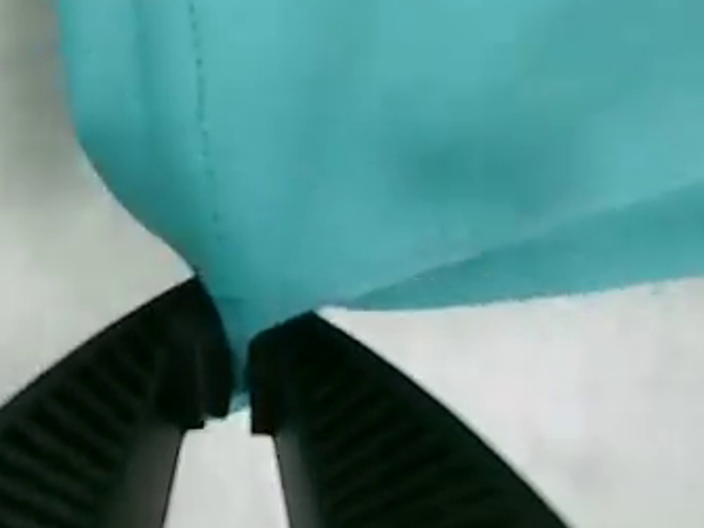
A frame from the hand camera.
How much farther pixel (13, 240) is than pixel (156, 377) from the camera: 6cm.
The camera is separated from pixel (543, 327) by 18cm.
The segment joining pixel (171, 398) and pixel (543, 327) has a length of 8cm.
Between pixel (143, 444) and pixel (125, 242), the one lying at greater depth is pixel (125, 242).
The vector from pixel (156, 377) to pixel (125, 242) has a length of 6cm.
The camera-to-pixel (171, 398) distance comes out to 12cm.
